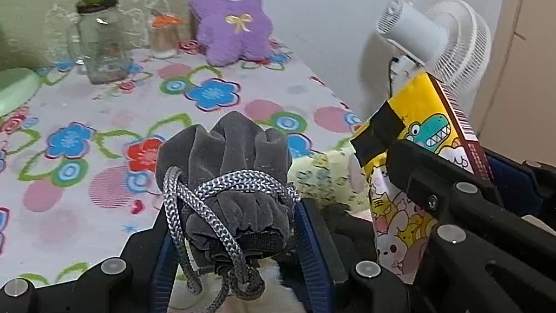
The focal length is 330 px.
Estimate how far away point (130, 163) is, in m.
0.38
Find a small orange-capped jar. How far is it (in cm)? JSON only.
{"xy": [164, 35], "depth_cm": 59.2}
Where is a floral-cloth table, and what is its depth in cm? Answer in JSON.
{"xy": [18, 173], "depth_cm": 35.8}
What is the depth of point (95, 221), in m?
0.31
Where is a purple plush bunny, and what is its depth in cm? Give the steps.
Pixel: (231, 16)
Edges: (198, 18), (261, 3)
Size in the image = √((261 - 198)² + (18 - 3)²) = 65 px
True size ≈ 11.7 cm
Depth = focal length × true size / size in the image = 330 × 11.7 / 65 = 59.4 cm
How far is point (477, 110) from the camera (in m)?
1.07
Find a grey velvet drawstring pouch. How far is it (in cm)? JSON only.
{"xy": [229, 173], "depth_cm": 10.7}
